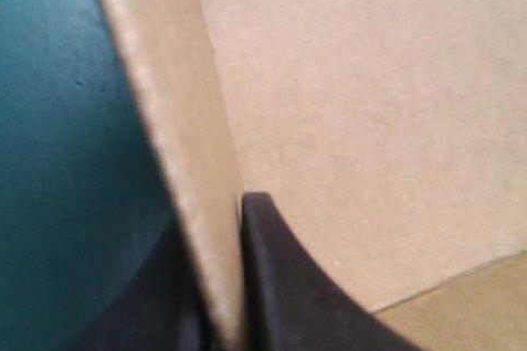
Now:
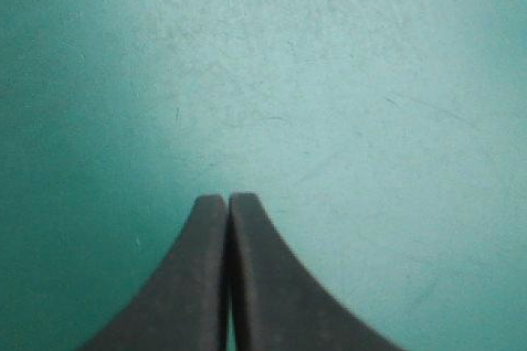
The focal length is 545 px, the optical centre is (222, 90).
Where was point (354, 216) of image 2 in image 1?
out of view
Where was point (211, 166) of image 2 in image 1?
out of view
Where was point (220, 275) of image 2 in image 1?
on the gripper
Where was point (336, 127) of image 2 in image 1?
out of view
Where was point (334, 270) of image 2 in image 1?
out of view
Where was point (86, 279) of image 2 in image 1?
out of view
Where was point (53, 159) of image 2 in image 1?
out of view
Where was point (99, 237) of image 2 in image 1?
out of view
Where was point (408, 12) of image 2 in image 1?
hidden
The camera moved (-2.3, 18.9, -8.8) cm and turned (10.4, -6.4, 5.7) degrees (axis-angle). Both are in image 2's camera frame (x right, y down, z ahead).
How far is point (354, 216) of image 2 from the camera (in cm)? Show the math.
Same point in image 1: out of view, so can't triangulate
Estimated depth ≈ 27.5 cm
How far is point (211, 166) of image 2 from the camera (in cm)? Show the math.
Same point in image 1: out of view, so can't triangulate
Estimated depth ≈ 27.9 cm
